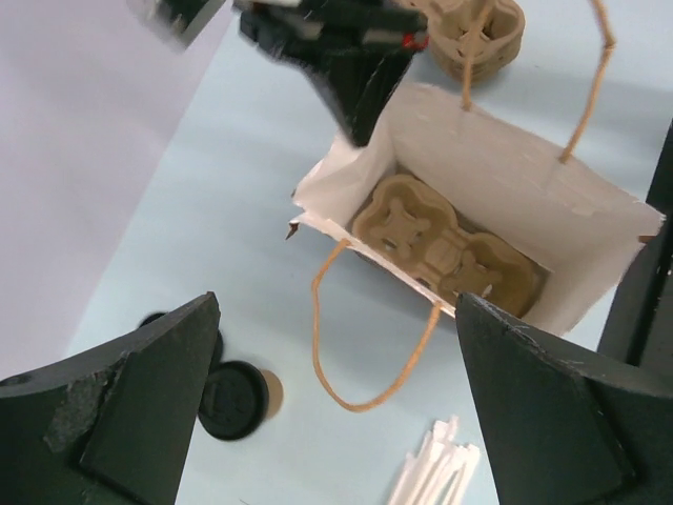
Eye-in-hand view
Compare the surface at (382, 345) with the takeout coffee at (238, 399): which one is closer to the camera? the takeout coffee at (238, 399)
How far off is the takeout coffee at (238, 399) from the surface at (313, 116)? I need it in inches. 16.6 in
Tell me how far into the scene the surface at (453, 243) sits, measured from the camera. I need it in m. 0.471 m
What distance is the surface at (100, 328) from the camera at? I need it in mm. 640 mm
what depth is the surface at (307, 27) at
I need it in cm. 21.3 cm
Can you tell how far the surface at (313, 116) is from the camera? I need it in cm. 63.8 cm
